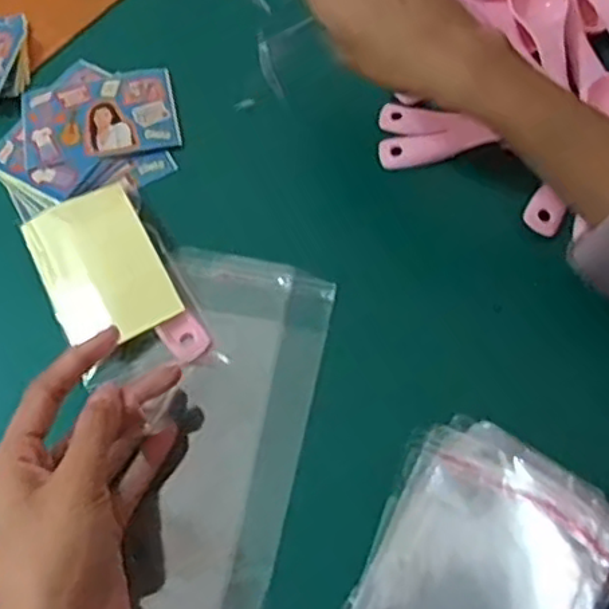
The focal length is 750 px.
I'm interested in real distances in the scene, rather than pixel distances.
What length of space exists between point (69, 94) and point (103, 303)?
0.15 meters

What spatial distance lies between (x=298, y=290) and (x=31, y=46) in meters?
0.25

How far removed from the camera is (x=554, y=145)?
33.9 centimetres

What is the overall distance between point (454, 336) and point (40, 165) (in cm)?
26.6

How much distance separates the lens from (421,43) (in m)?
0.34

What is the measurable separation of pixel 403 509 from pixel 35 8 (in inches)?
15.36

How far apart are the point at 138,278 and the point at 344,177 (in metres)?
0.14

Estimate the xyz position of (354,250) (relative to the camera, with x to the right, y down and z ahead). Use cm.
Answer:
(3.2, -3.6, 48.0)

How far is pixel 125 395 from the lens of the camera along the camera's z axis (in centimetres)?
35.0

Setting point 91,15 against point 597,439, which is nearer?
point 597,439

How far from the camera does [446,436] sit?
1.176 ft

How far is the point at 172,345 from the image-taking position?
15.69 inches

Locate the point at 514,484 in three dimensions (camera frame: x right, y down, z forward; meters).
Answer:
(0.092, 0.077, 0.343)

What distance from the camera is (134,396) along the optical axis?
35.1cm

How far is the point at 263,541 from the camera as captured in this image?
1.203 ft

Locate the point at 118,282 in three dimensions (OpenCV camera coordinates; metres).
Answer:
(-0.099, -0.013, 0.402)

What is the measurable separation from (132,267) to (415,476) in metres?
0.18

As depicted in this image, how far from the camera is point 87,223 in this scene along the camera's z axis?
0.41m

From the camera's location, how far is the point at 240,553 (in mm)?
362
